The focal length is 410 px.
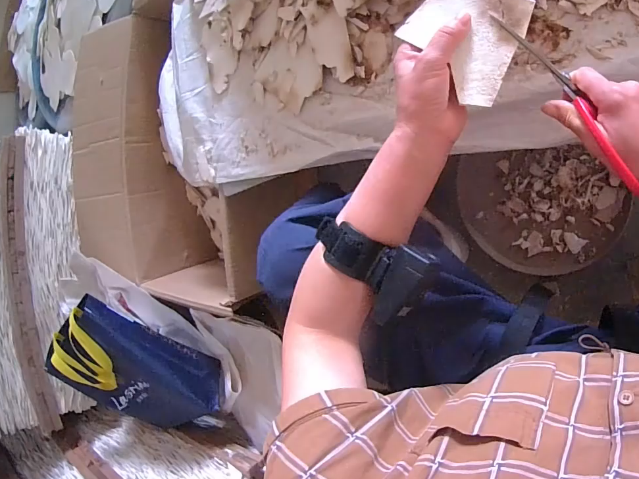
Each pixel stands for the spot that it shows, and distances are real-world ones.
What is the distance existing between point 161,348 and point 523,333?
666 millimetres

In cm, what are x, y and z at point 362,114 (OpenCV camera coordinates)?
(4.7, -15.1, 47.7)

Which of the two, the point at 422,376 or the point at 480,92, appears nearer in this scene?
the point at 480,92

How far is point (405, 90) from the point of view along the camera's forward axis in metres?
0.292

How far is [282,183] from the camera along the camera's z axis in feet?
3.263

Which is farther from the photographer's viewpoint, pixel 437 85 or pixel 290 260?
pixel 290 260

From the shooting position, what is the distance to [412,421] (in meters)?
0.286

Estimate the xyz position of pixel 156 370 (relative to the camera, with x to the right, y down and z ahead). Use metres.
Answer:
(-0.345, 0.250, 0.743)

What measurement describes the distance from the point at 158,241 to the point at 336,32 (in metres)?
0.688

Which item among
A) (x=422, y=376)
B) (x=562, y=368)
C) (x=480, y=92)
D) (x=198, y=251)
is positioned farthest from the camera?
(x=198, y=251)

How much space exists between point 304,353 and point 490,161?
19.66 inches

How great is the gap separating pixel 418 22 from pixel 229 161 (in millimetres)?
400

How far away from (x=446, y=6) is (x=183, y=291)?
0.718 metres

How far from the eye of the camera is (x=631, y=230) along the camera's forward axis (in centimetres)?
53.0

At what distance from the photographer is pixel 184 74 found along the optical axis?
2.162 ft

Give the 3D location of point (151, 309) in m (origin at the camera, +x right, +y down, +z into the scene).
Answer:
(-0.440, 0.168, 0.961)

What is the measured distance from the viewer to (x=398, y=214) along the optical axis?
0.314m

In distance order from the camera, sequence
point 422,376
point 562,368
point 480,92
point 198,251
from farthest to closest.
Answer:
point 198,251, point 422,376, point 480,92, point 562,368

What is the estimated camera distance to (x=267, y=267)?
0.405 meters

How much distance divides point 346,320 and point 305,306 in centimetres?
3.7

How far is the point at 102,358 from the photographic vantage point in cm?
71.2

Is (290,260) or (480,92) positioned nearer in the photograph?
(480,92)

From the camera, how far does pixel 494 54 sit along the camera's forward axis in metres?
0.267
